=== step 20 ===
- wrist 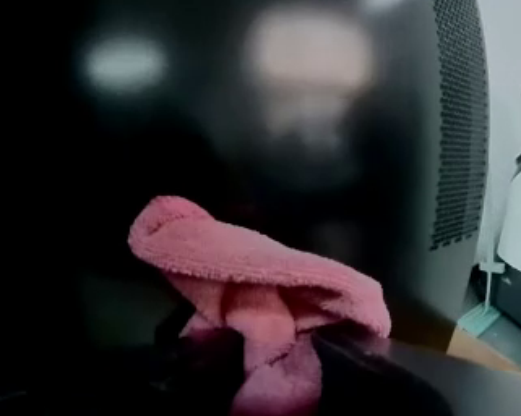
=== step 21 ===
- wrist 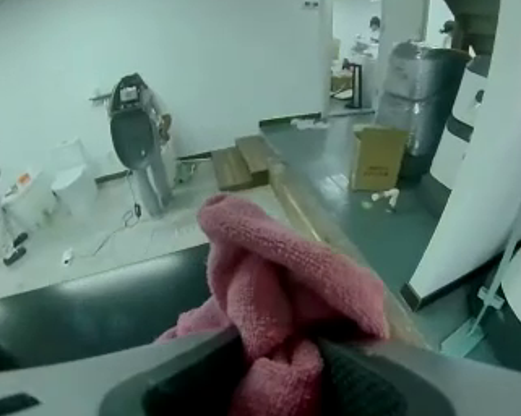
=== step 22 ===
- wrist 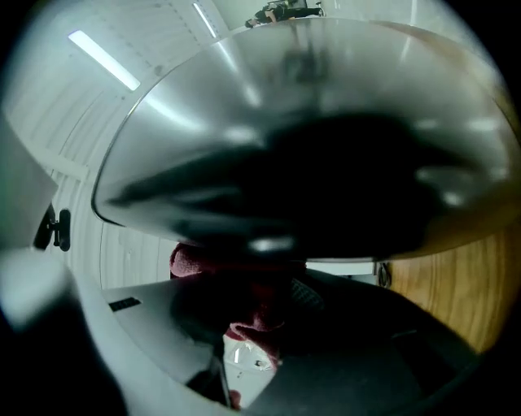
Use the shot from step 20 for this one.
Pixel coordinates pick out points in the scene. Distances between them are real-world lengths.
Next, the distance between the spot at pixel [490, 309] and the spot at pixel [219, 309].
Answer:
about 53.8 inches
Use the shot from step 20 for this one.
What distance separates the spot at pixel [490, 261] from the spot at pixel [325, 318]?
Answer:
about 48.9 inches
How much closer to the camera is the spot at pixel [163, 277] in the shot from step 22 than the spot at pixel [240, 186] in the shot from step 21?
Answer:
51.7 inches
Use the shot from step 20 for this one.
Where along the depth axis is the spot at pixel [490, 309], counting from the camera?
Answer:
about 32.1 inches
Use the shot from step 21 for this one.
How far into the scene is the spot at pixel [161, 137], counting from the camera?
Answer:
about 89.9 inches
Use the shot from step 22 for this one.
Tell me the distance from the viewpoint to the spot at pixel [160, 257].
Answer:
about 50.8 inches
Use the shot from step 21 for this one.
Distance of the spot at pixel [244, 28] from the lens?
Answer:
about 99.5 inches
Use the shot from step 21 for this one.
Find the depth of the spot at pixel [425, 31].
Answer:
about 82.7 inches
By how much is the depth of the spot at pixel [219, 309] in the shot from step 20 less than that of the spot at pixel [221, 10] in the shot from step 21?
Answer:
88.4 inches
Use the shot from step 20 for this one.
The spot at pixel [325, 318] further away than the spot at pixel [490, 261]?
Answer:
no
